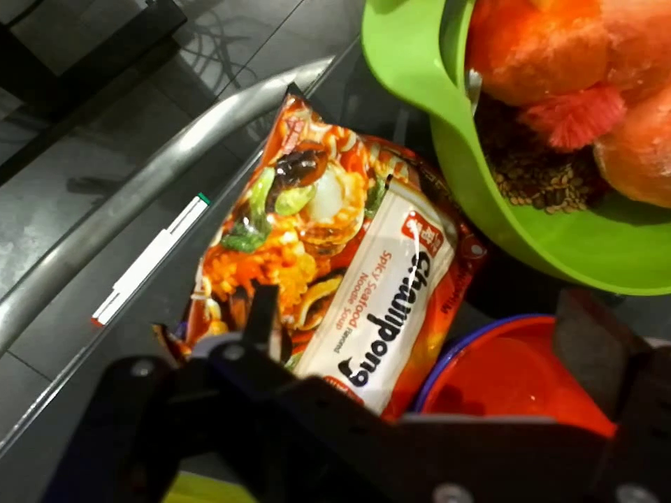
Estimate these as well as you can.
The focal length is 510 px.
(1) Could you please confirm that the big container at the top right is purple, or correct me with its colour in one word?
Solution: Green
(2) camera to the green bowl @ x=633, y=261 distance pls
Measure in mm. No need to be exact. Format: JSON
Solution: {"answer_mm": 266}
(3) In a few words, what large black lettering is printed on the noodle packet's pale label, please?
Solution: The word "Champong"
(4) camera to the surface at x=510, y=260 longer than camera to the surface at x=213, y=225? Format: JSON
Solution: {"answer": true}
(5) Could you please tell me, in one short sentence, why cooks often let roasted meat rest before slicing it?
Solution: Resting helps the meat keep its juices when it is cut.
(6) how far between the green bowl @ x=633, y=261 and the surface at x=622, y=19
Measure in mm. No need to be exact. Format: JSON
Solution: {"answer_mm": 122}
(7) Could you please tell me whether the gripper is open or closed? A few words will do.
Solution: It is open
